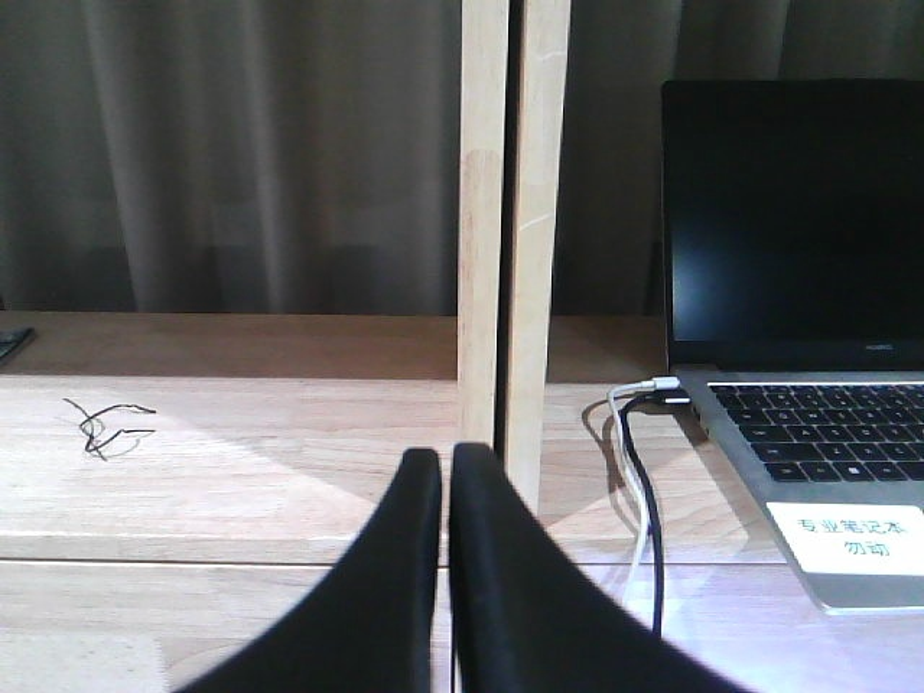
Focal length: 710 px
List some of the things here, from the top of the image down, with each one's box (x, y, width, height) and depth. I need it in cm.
1. gray curtain: [0, 0, 461, 313]; 67.9 cm
2. gray curtain: [554, 0, 370, 315]; 71.4 cm
3. wooden post: [504, 0, 66, 511]; 29.1 cm
4. wooden post: [458, 0, 52, 443]; 28.7 cm
5. silver laptop: [663, 79, 261, 532]; 54.9 cm
6. white cable: [606, 377, 74, 228]; 42.5 cm
7. black wire: [619, 393, 47, 247]; 38.9 cm
8. black wire: [64, 397, 92, 64]; 48.7 cm

